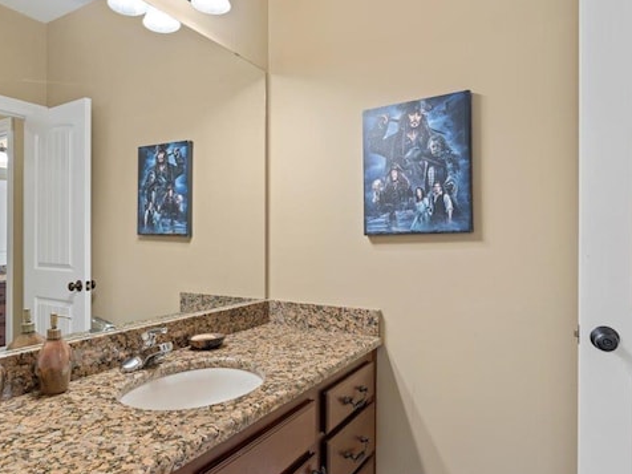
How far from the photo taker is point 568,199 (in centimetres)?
134

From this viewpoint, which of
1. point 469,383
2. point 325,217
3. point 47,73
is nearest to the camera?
point 47,73

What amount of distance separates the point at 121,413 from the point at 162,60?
1234 mm

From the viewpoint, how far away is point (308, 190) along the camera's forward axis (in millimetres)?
1826

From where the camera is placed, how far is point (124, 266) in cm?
139

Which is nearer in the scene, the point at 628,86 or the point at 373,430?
the point at 628,86

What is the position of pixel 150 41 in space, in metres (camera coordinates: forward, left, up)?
(1.47, 0.59, 0.70)

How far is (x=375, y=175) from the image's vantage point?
1636 millimetres

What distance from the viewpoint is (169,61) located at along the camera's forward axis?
1.56 m

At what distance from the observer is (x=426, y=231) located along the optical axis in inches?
60.6

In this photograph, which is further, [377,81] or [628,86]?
[377,81]

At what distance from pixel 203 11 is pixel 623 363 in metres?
1.83

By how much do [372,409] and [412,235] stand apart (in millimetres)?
702

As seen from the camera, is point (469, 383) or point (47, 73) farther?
point (469, 383)

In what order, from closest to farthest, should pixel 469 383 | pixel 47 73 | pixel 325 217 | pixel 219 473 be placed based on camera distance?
1. pixel 219 473
2. pixel 47 73
3. pixel 469 383
4. pixel 325 217

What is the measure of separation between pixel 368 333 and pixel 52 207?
1.18 m

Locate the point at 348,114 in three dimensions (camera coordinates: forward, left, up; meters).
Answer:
(1.72, -0.13, 0.50)

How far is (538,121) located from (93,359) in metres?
1.57

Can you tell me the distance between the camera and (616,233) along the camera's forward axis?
3.82 feet

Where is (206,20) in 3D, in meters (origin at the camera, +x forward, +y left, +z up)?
(1.68, 0.44, 0.88)

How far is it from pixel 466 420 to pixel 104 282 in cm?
134

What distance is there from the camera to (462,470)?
1513 millimetres

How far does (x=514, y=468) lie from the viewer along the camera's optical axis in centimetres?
143
